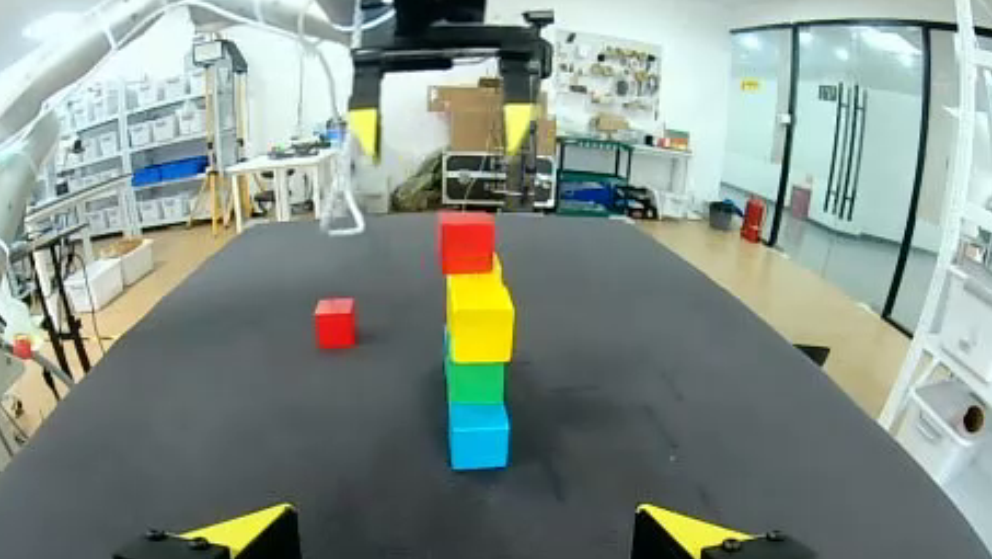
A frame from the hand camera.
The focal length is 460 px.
The yellow cube at (480,316) sits 22 cm from the camera.
The real-world width of the yellow cube at (480,316) is close to 3 cm.
The real-world width of the blue cube at (480,430) is close to 3 cm.
